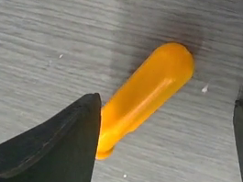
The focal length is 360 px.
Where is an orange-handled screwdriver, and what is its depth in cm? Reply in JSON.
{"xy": [144, 89], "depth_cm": 14.4}
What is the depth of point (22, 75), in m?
0.185
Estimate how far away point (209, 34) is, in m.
0.140
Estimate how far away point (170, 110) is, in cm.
16.5
